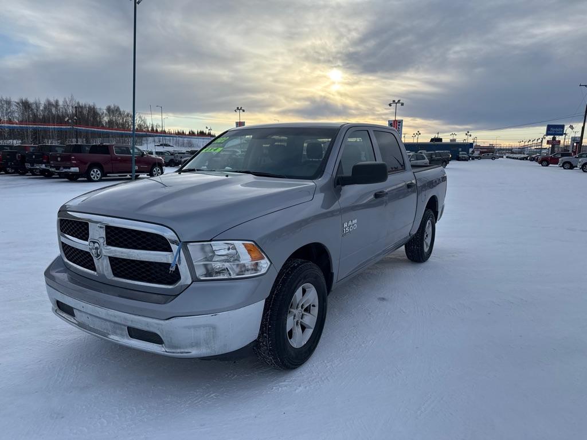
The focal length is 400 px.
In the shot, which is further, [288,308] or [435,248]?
[435,248]

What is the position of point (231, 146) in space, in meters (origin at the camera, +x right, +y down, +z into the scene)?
(-0.64, -0.77, 4.18)

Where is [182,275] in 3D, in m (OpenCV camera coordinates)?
(-0.65, 0.33, 2.33)

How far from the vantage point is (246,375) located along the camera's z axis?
9.61 feet

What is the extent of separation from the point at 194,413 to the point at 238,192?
1.47m

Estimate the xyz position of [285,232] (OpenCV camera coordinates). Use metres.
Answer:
(-0.06, 0.08, 2.67)

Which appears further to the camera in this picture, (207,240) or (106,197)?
(106,197)

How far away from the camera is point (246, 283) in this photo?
2404 mm

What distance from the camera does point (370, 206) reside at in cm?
382

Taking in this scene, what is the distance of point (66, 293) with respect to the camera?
8.89ft

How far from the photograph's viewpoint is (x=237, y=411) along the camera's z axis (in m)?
2.52

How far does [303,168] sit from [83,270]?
1879 millimetres

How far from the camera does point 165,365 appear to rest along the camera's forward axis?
3.04 meters

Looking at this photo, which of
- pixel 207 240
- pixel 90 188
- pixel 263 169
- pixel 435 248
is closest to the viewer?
pixel 207 240

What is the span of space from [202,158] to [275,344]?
90.9 inches

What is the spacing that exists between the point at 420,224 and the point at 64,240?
14.0 feet

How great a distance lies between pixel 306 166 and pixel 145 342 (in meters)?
1.91

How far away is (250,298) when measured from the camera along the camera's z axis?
242 cm

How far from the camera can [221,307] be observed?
2330 mm

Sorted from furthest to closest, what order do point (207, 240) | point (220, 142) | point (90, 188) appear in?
point (90, 188), point (220, 142), point (207, 240)

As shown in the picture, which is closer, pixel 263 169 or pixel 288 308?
pixel 288 308

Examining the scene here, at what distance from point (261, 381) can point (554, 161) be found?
170 ft

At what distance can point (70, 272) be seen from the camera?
2850mm
